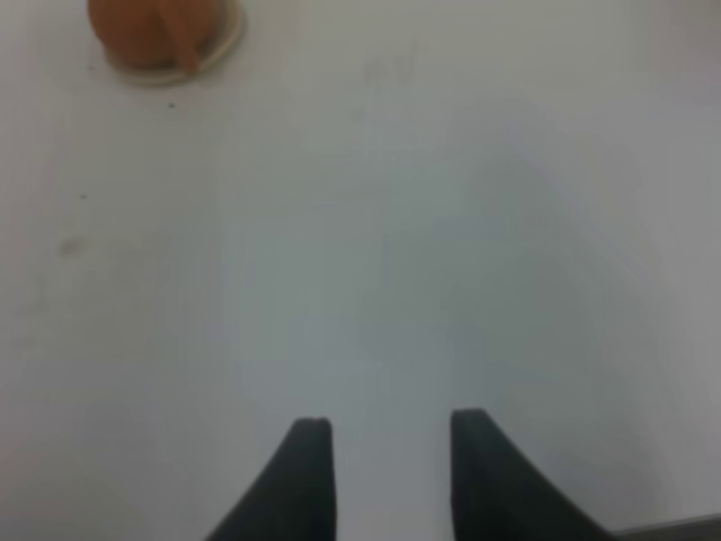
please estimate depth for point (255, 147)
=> 16.6 inches
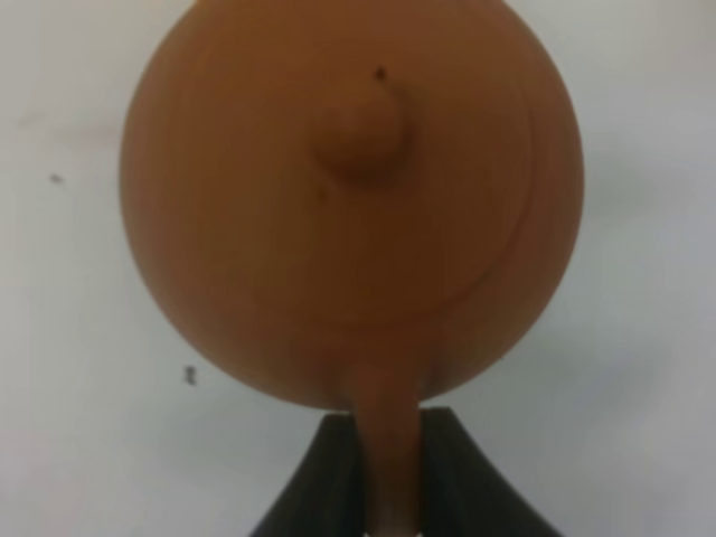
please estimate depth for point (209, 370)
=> 8.3 inches
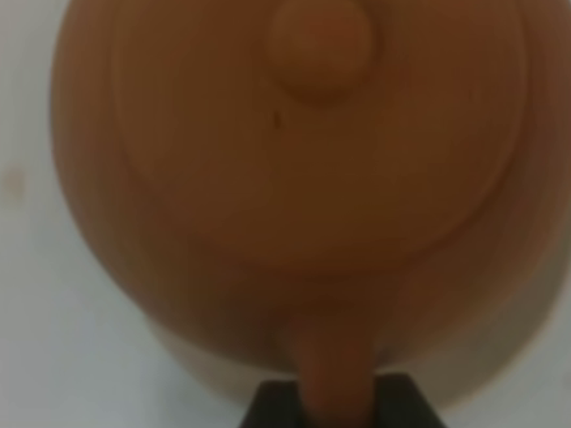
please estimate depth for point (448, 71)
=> 5.5 inches
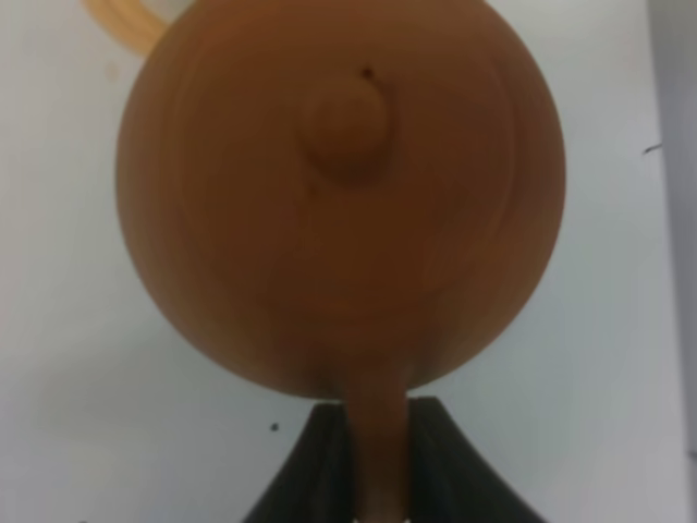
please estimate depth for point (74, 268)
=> 7.6 inches
